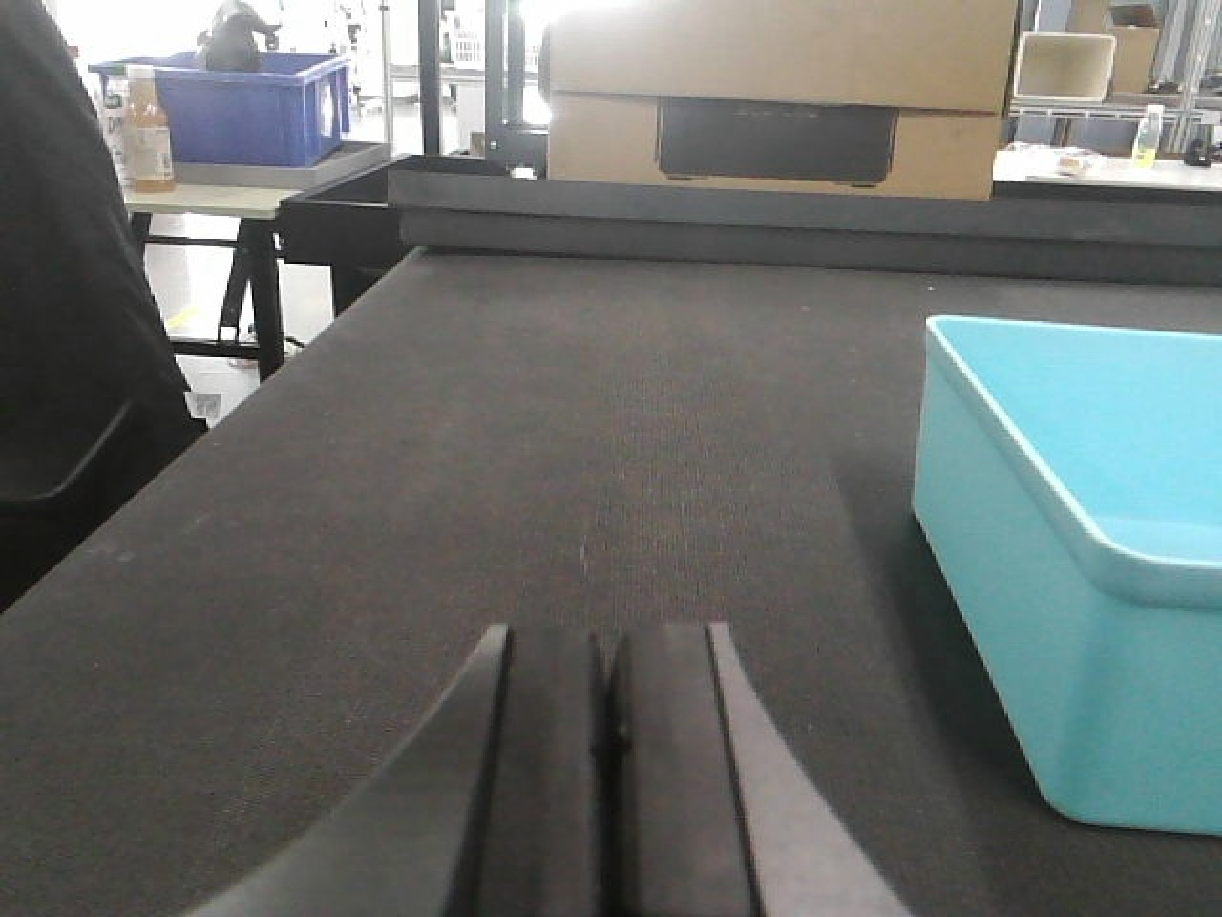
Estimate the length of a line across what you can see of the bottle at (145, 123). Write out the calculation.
Real span ≈ 19.8 cm
Endpoints: (140, 66), (152, 192)
Span in pixels = √((152 − 140)² + (192 − 66)²) = 127 px
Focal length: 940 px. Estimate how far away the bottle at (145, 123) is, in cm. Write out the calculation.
Depth = focal length × real span / span in pixels = 940 × 19.8 / 127 = 146.6 cm
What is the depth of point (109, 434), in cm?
84.1
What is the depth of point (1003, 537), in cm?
34.6
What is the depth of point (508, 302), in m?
0.857
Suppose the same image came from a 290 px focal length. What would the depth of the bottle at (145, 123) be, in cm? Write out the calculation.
Depth = focal length × real span / span in pixels = 290 × 19.8 / 127 = 45.2 cm
